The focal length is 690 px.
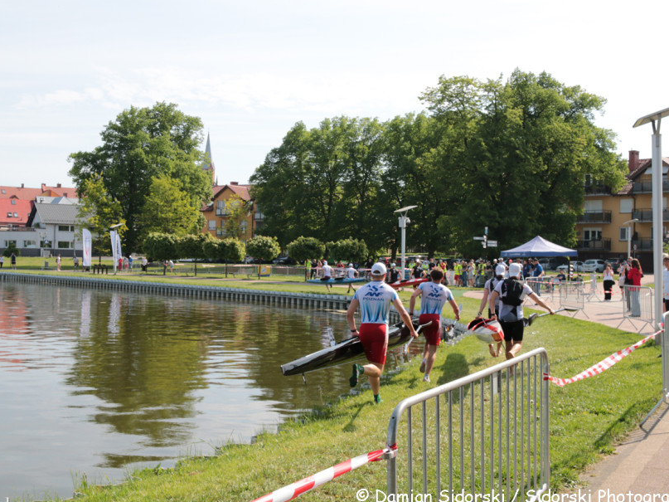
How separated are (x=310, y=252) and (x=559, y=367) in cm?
4242

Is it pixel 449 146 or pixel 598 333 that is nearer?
pixel 598 333

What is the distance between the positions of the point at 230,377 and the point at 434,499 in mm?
12516

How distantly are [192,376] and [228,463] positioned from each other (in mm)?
8727

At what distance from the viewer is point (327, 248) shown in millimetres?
55565

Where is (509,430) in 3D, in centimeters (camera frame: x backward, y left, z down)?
(-507, -127, 130)

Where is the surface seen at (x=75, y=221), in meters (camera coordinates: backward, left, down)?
(-75.16, 28.31, -3.18)

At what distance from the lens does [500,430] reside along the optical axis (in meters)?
4.90

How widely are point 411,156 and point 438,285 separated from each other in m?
51.1

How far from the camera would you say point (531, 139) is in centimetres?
5076

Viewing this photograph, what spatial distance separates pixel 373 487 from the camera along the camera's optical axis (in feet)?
20.1

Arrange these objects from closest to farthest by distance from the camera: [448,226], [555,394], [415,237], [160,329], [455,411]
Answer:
[455,411], [555,394], [160,329], [448,226], [415,237]

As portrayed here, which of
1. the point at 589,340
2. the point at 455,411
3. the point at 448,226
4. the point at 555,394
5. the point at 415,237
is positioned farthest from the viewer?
the point at 415,237

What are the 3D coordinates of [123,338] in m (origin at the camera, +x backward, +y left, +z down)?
(-23.86, 7.33, 3.05)

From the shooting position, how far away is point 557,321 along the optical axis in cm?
2181

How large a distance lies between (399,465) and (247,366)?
1428 cm

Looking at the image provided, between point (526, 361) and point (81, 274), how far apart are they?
60816 millimetres

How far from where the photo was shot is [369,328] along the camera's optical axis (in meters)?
10.3

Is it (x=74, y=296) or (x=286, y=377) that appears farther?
(x=74, y=296)

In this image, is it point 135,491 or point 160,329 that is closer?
point 135,491

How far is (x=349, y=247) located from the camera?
52.9 meters

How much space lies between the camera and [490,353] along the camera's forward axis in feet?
48.2

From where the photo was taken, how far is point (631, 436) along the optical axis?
312 inches
